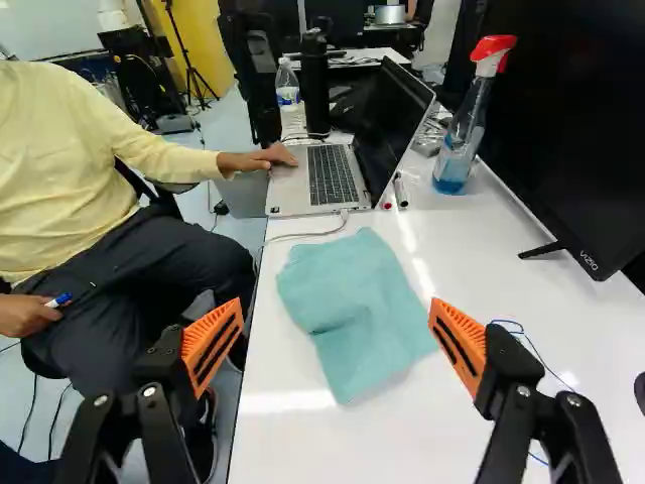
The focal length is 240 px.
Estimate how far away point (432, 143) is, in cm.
66.6
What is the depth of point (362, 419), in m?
0.264
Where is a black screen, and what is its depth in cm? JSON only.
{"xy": [573, 151], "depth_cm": 34.2}
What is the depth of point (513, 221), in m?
0.476
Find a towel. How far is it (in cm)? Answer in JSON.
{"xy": [353, 309], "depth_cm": 31.5}
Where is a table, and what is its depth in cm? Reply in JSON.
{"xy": [287, 445], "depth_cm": 25.1}
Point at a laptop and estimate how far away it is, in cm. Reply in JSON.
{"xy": [332, 176], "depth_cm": 57.9}
